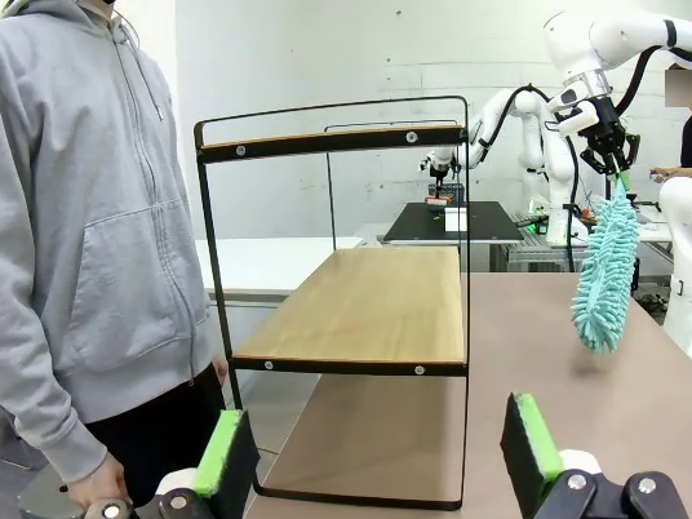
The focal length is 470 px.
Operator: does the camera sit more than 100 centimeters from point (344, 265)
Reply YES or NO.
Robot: NO
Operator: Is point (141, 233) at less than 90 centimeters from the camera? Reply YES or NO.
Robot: YES
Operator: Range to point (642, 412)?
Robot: approximately 49.6 centimeters
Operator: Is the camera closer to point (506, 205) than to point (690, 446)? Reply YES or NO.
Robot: NO
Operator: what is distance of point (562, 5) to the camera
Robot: approximately 304.1 centimeters
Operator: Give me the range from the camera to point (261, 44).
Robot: approximately 271.8 centimeters
